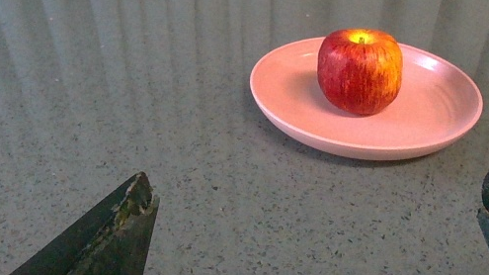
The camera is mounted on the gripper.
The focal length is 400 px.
Is the apple more than 100 millimetres wide? Return a boolean. -> false
From the viewpoint of the camera, is the apple to the right or left of the plate @ (x=436, y=108)? -> left
